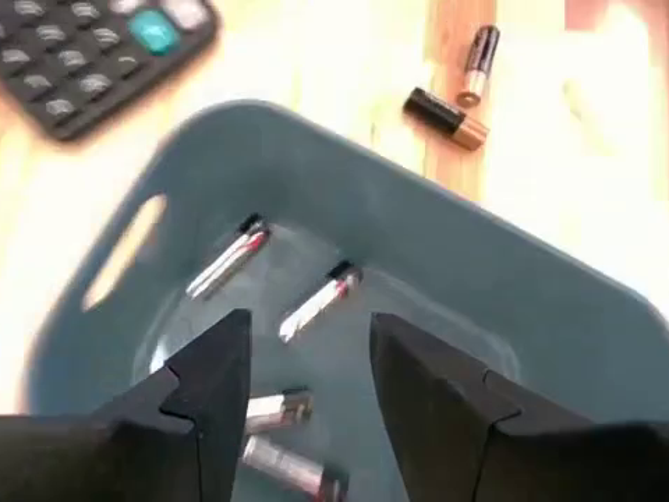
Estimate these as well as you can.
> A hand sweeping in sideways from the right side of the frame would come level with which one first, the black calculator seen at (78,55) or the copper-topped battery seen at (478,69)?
the copper-topped battery
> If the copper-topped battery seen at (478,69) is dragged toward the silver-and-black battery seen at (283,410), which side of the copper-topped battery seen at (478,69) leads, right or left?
left
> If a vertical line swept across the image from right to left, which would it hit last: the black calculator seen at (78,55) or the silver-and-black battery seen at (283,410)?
the black calculator
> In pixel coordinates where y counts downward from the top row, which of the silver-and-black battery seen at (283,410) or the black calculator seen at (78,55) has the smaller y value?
the black calculator
